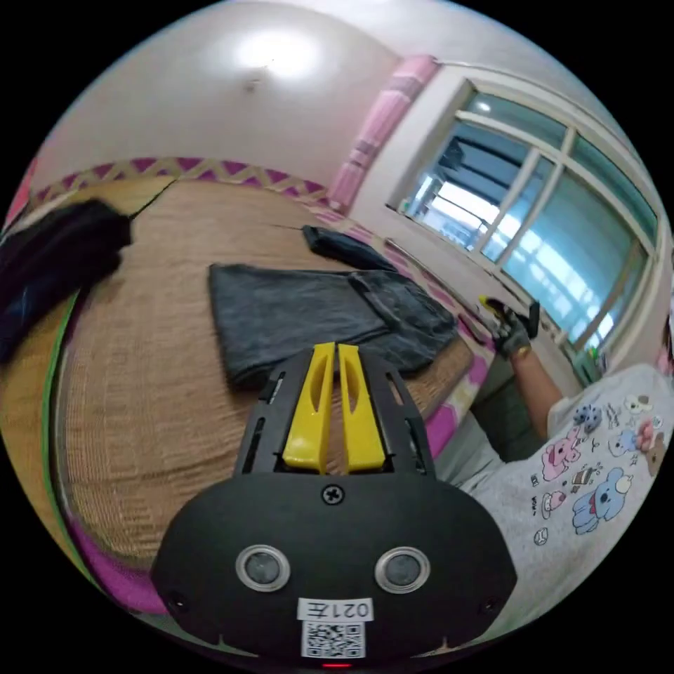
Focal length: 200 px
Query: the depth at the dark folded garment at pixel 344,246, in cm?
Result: roughly 60.1cm
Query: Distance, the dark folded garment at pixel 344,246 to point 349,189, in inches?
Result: roughly 56.8in
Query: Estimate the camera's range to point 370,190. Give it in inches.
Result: roughly 57.5in
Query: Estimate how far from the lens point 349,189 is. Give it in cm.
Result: roughly 151.3cm
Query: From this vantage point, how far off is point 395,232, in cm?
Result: roughly 140.6cm
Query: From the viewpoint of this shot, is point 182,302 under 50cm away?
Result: yep
